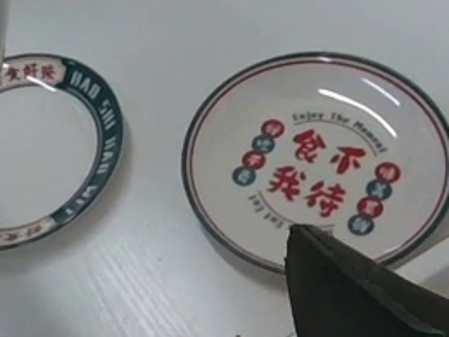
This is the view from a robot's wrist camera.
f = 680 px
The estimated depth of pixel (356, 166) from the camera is 54.2cm.
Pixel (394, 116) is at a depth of 56.3cm.
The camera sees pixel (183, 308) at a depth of 49.5cm.
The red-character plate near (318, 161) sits 54.6cm from the camera.
